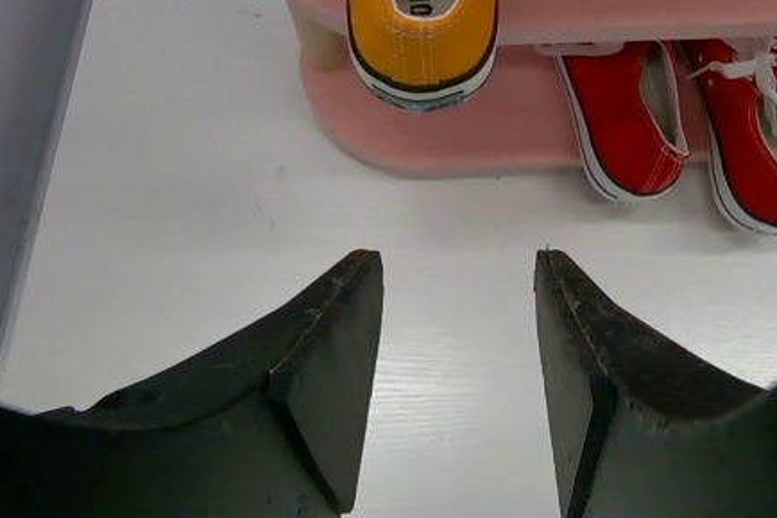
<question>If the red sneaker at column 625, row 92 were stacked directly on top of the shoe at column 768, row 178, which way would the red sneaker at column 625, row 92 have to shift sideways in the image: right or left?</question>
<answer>Right</answer>
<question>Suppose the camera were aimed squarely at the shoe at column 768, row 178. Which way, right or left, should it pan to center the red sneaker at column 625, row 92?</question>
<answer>Left</answer>
